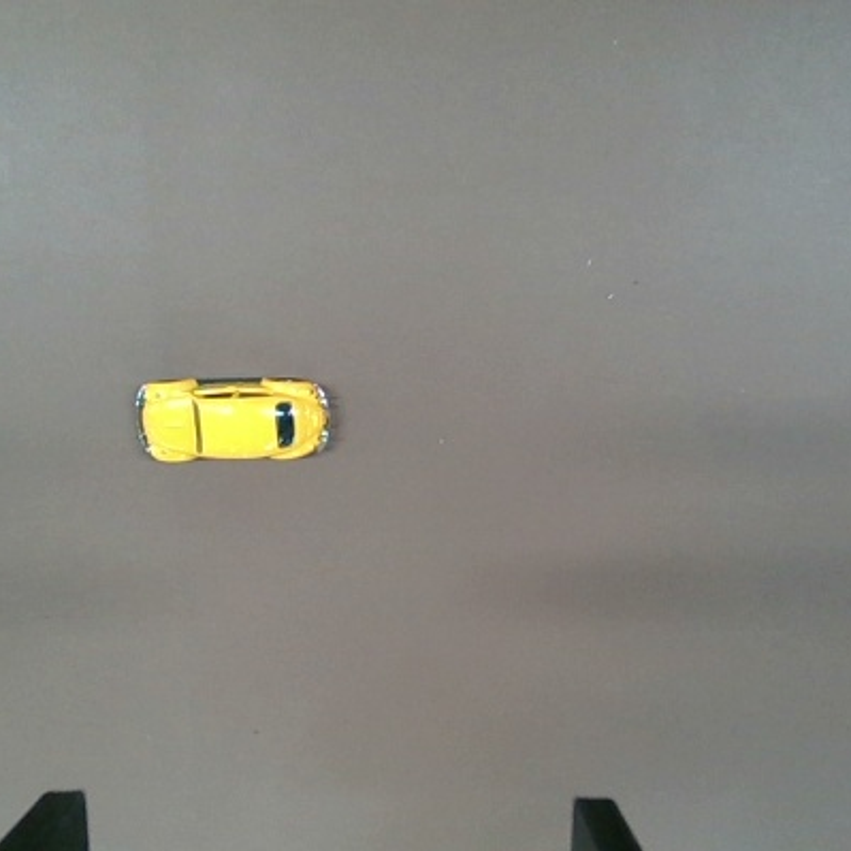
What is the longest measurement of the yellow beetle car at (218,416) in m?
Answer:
0.109 m
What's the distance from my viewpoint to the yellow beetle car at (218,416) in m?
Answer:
0.460 m
